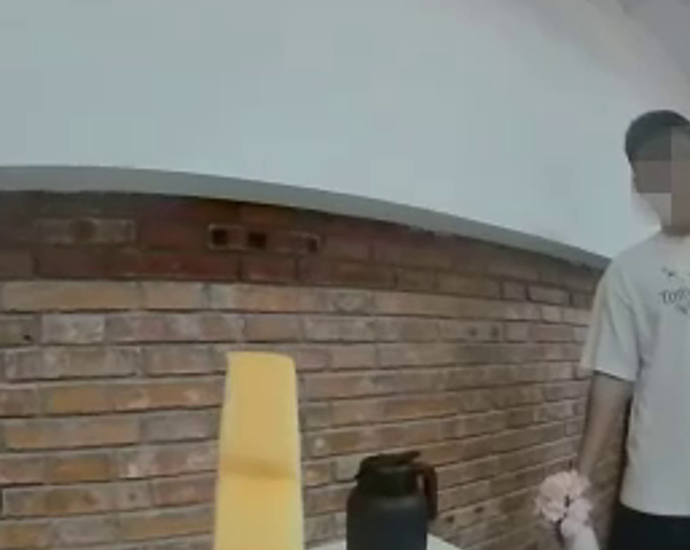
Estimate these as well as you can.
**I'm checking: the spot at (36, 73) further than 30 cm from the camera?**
Yes.

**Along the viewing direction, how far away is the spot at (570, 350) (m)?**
Approx. 1.268 m.

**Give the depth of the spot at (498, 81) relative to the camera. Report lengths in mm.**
Approx. 1094 mm.

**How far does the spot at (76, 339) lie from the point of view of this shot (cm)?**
Approx. 56.8 cm.

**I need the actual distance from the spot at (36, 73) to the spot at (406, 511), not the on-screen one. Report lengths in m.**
Approx. 0.879 m.

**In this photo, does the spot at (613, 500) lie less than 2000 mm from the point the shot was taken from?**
Yes.

